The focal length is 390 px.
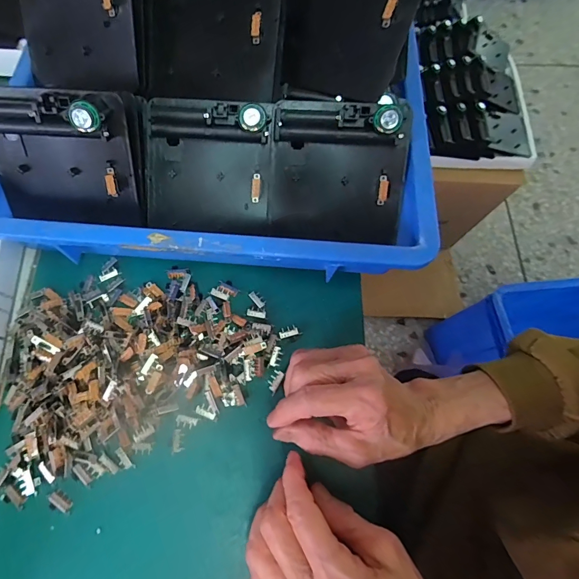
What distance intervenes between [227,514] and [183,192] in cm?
25.2

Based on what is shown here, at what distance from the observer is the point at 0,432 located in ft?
0.960

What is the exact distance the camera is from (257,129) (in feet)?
0.960

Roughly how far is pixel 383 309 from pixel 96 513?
107.0cm

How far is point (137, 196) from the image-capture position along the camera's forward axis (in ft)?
0.973

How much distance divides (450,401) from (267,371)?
141 millimetres

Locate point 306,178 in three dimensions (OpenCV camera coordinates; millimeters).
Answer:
(13, -94, 319)

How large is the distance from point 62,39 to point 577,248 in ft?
4.898

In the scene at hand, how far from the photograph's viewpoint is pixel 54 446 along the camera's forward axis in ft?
0.930

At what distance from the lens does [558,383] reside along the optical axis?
0.320 m

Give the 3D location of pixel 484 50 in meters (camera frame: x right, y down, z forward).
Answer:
(0.457, -0.565, 0.908)

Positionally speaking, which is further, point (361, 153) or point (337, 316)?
point (337, 316)

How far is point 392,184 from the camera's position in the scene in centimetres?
32.0

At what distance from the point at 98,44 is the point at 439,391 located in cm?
39.0

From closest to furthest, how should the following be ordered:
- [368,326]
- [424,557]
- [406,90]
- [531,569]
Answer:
[531,569] → [406,90] → [424,557] → [368,326]

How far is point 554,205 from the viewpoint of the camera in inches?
53.19

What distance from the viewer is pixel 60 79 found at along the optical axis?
0.991 ft

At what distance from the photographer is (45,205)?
0.976 feet

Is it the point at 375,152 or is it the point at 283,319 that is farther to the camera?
the point at 283,319

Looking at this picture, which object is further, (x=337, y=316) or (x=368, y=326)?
(x=368, y=326)

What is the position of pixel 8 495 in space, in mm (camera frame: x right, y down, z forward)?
(-205, 149, 277)

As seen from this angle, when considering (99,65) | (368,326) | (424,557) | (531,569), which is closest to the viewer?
(531,569)

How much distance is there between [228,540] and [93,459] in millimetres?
114
